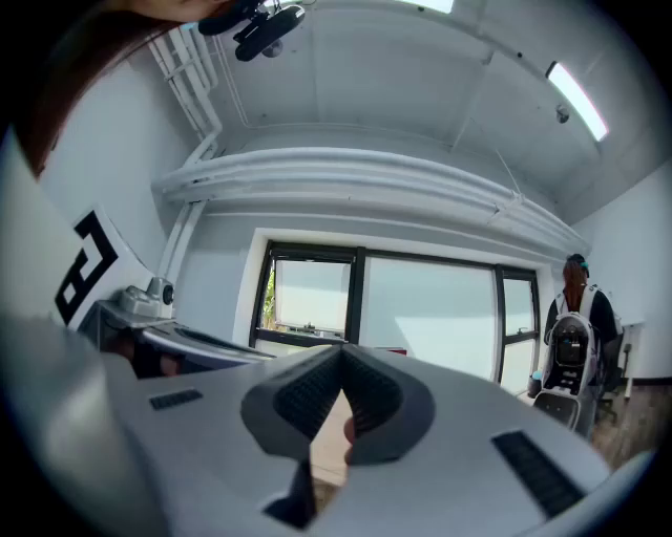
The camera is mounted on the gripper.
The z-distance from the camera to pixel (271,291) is 1.6 m.
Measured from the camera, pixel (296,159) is 0.8 m away.
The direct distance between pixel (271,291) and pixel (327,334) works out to 0.7 m.
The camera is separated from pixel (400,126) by 1.4 m.
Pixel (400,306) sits 1.4 m from the camera.
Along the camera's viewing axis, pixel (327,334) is 1.6 m out.
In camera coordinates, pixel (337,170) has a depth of 0.9 m.
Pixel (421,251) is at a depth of 1.4 m.
